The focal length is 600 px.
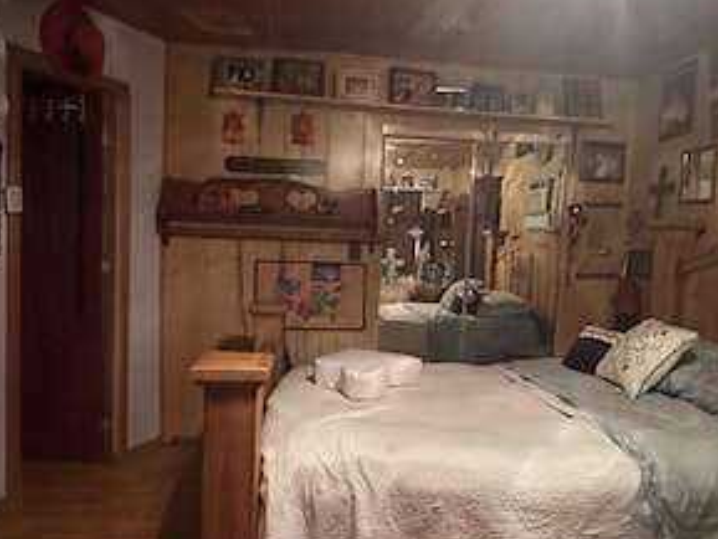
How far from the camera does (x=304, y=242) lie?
3.63 metres

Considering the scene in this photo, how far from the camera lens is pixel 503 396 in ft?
7.75

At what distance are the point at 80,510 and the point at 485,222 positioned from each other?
2572 millimetres

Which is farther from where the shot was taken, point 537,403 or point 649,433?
point 537,403

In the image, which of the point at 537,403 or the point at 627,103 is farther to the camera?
the point at 627,103

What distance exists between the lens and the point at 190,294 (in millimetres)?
3618

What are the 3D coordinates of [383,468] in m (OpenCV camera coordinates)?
(0.07, 0.55, 1.62)

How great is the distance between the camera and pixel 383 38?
329cm

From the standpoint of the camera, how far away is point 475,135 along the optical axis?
143 inches

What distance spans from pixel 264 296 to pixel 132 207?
882mm

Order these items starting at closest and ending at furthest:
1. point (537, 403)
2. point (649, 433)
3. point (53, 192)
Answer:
point (649, 433), point (537, 403), point (53, 192)

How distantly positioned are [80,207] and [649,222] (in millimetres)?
3155

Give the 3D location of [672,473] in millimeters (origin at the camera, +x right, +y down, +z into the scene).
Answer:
(898, 585, 1667)

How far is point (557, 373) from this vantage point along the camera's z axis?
275cm

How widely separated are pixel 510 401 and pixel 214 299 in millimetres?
2000

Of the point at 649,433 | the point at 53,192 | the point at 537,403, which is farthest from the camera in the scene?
the point at 53,192

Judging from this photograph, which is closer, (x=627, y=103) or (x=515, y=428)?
(x=515, y=428)

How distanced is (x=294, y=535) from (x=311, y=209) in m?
2.25

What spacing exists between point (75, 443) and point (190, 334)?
0.84 metres

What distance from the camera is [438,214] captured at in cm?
360

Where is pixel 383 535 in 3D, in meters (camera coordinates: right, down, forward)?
(0.07, 0.72, 1.60)

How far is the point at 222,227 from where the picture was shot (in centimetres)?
355

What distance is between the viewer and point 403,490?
5.27 ft
